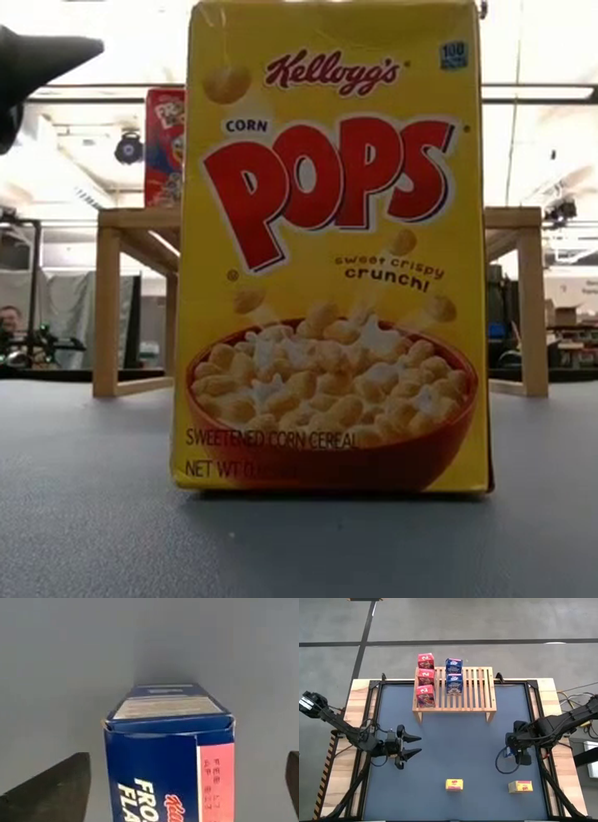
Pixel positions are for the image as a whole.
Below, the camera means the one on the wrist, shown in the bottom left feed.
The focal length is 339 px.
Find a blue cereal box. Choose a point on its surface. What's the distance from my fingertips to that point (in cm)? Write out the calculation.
Where the fingertips would meet: at (197, 768), depth ≈ 10.9 cm
Blue cereal box: at (170, 793), depth ≈ 10.7 cm
Forward = object depth - fingertip depth = 10.7 - 10.9 = -0.2 cm
Right of the fingertips ≈ -0.9 cm
Down from the fingertips ≈ 0.8 cm
Total distance = √(forward² + right² + down²) = √((-0.2)² + (-0.9)² + 0.8²) = 1.2 cm
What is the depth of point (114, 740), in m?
0.105
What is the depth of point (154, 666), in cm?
23.1
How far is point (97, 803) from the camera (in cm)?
25.1
